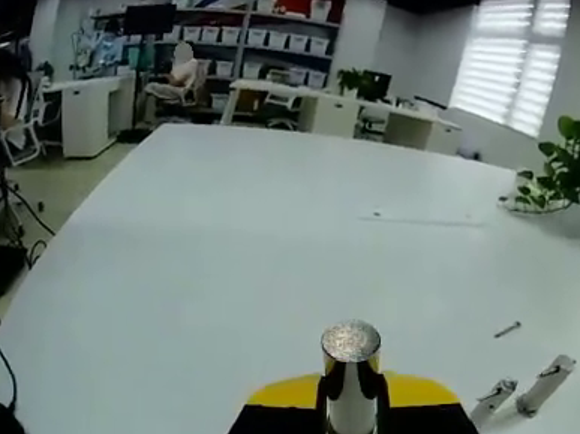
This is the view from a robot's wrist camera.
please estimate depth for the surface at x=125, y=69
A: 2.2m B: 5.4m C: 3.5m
C
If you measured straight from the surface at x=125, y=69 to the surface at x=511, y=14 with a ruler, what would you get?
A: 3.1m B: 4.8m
B
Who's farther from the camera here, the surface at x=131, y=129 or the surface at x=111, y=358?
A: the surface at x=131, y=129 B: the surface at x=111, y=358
A
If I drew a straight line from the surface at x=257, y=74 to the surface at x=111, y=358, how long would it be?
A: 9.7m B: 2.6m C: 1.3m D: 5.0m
D
